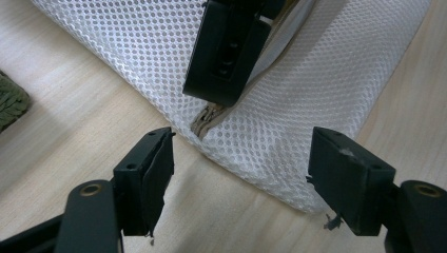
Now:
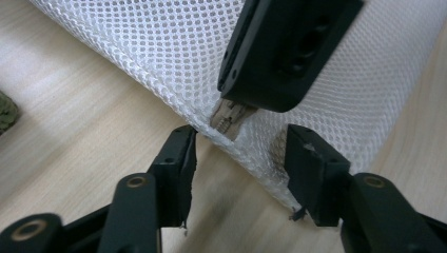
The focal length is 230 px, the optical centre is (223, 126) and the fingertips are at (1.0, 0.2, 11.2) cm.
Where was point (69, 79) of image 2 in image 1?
[74, 71]
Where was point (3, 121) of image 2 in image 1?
[17, 108]
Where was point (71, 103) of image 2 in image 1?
[76, 92]
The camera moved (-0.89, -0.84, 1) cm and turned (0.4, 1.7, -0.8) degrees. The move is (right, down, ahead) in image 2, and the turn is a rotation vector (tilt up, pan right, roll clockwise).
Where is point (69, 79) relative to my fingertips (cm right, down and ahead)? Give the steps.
In image 1: (74, 71)
Lens distortion: small
With the camera's turn undone = (74, 71) rotated by (-0.4, -1.7, 0.8) degrees = (65, 69)
Disparity in y = 69 - 79 = -10 px
Pixels from centre = 69 - 126 = -57 px
Depth = (focal length * move down - pixels from centre * move ahead) / disparity = (230 * (-0.84) - (-57) * 1) / (-10) = (-193.2 - (-57)) / (-10) = -136.2 / (-10) = 13.6 cm
Right of the camera = (x - centre x) * depth / focal length = (69 - 223) * 13.6 / 230 = -9.1 cm
Down from the camera = (y - centre y) * depth / focal length = (79 - 126) * 13.6 / 230 = -2.8 cm
Offset = (right, down, depth) - fingertips = (-9.1, -2.8, 13.6) - (1.0, 0.2, 11.2) = (-10.1, -3.0, 2.4) cm
Is that point where the fingertips would close? no
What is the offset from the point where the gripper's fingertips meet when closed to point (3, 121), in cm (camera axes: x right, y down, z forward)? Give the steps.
In image 1: (17, 108)
Lens distortion: small
With the camera's turn undone = (17, 108) rotated by (-0.4, -1.7, 0.8) degrees = (5, 106)
Disparity in y = 106 - 121 = -15 px
Pixels from centre = 106 - 126 = -20 px
Depth = (focal length * move down - pixels from centre * move ahead) / disparity = (230 * (-0.84) - (-20) * 1) / (-15) = (-193.2 - (-20)) / (-15) = -173.2 / (-15) = 11.5 cm
Right of the camera = (x - centre x) * depth / focal length = (3 - 223) * 11.5 / 230 = -11.0 cm
Down from the camera = (y - centre y) * depth / focal length = (121 - 126) * 11.5 / 230 = -0.2 cm
Offset = (right, down, depth) - fingertips = (-11.0, -0.2, 11.5) - (1.0, 0.2, 11.2) = (-12.0, -0.4, 0.3) cm
Is that point where the fingertips would close? no
